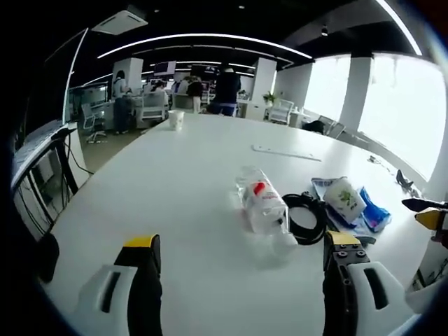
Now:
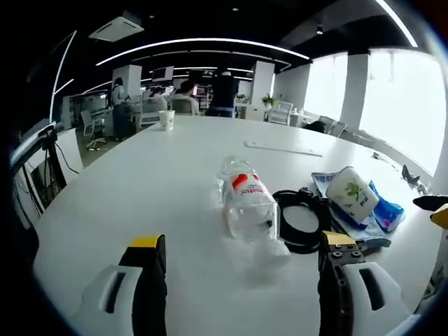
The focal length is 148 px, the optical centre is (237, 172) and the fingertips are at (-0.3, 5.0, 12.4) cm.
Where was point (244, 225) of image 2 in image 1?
[263, 222]
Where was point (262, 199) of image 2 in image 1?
[277, 204]
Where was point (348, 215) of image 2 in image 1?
[341, 216]
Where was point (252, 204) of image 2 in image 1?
[271, 208]
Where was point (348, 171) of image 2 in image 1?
[342, 181]
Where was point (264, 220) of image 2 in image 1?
[277, 219]
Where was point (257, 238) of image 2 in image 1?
[273, 232]
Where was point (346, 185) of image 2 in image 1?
[340, 192]
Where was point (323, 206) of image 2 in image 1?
[320, 208]
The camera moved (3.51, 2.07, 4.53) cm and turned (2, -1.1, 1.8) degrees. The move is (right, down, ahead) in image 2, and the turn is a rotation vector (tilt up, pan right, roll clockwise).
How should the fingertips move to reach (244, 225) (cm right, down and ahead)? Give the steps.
In image 1: (263, 222)
Lens distortion: small
Without the rotation = (263, 222) rotated by (-2, 1.1, -1.8) degrees = (268, 227)
Parallax in x = 268 − 244 = 24 px
Pixels from centre = 268 − 237 = 31 px
Depth = (focal length × move right − pixels from centre × move ahead) / parallax = (148 × 3.51 − 31 × 4.53) / 24 = (519.48 − 140.43) / 24 = 379.05 / 24 = 15.8 cm
Right of the camera ≈ 0.8 cm
Down from the camera ≈ 5.8 cm
From the fingertips = (right, down, depth) − fingertips = (0.8, 5.8, 15.8) − (-0.3, 5.0, 12.4) = (1.1, 0.8, 3.4) cm
Between the fingers? no
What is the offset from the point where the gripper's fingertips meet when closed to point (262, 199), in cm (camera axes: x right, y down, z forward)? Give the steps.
In image 1: (277, 204)
Lens distortion: too large to triangulate
Estimated depth ≈ 15.5 cm
Right of the camera = (x − centre x) × depth / focal length = (262 − 237) × 15.5 / 148 = 2.6 cm
Down from the camera = (y − centre y) × depth / focal length = (199 − 172) × 15.5 / 148 = 2.8 cm
From the fingertips = (right, down, depth) − fingertips = (2.6, 2.8, 15.5) − (-0.3, 5.0, 12.4) = (2.9, -2.2, 3.1) cm
Between the fingers? no
